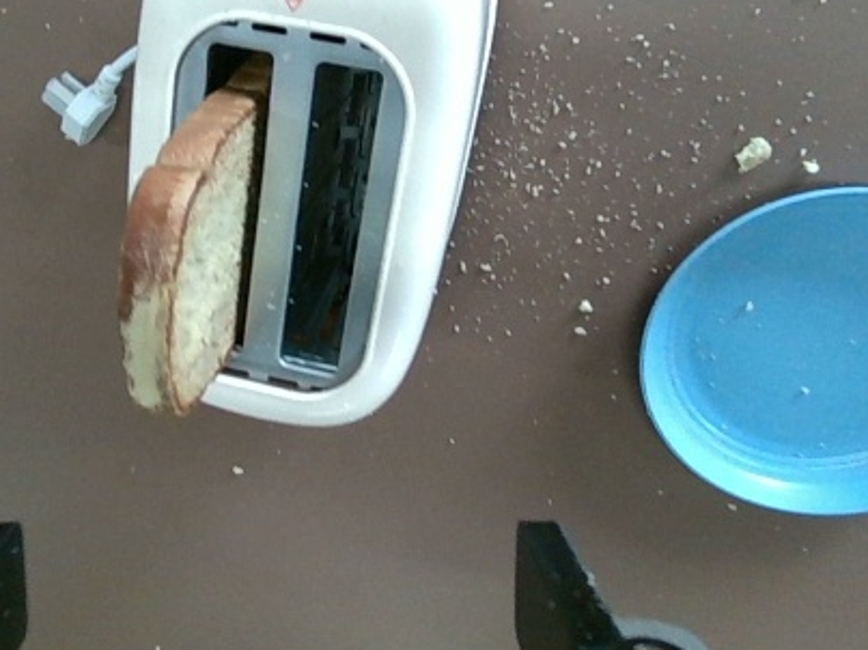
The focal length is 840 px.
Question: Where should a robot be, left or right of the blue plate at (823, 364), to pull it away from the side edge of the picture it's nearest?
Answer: left

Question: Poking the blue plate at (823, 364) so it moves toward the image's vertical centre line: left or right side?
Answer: right

